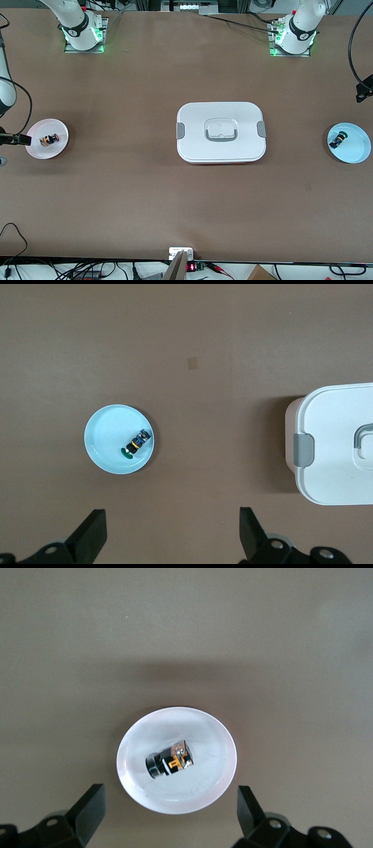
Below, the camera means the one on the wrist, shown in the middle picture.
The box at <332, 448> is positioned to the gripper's right.
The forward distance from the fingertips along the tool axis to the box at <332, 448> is 26 centimetres.
